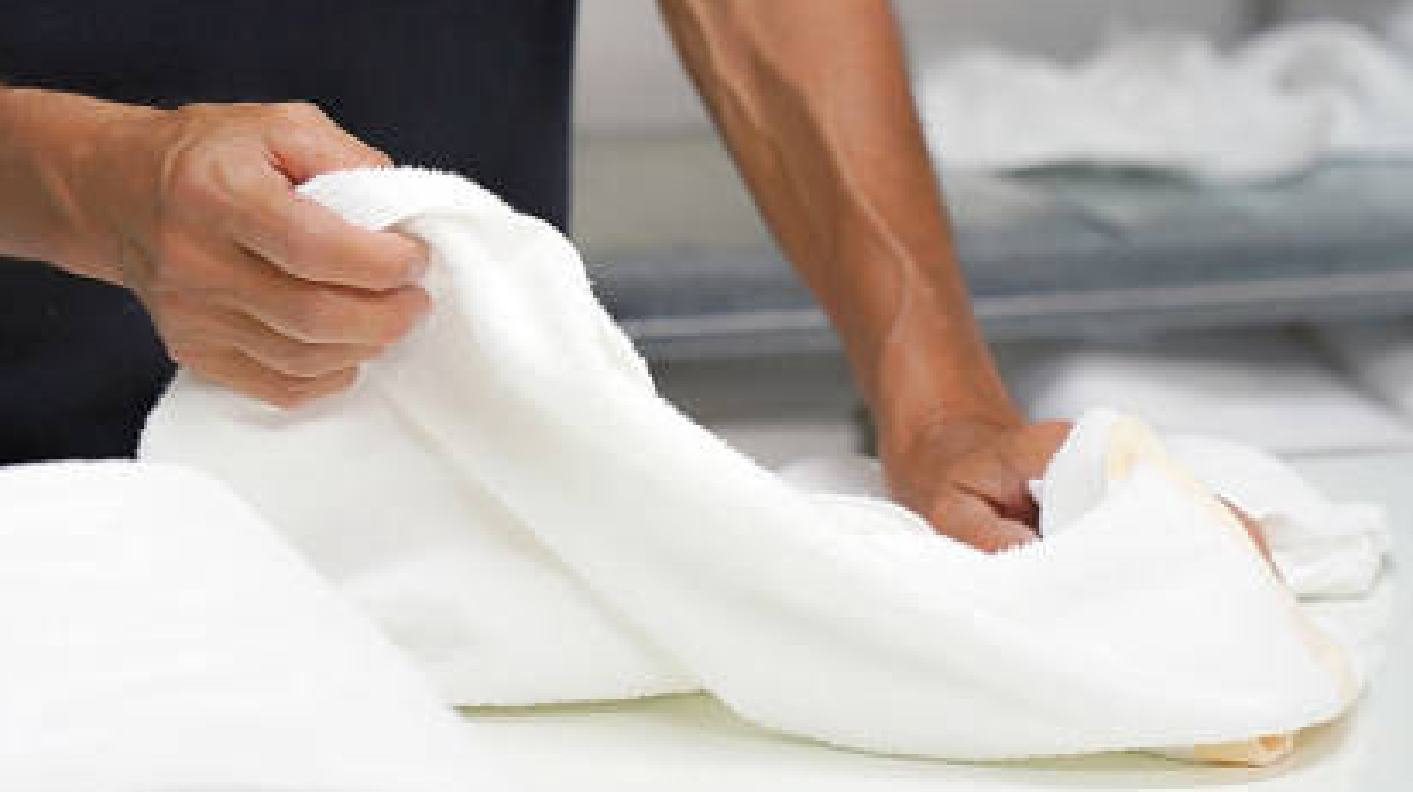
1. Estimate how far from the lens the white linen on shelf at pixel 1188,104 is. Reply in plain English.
Roughly 2.55 metres from the viewpoint.
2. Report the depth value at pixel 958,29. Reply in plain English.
About 2.90 metres from the camera.
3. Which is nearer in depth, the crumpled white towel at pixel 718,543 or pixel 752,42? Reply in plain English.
That would be the crumpled white towel at pixel 718,543.
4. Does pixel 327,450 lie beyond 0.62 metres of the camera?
yes
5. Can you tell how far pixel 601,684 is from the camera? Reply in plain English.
Maybe 1.34 metres.
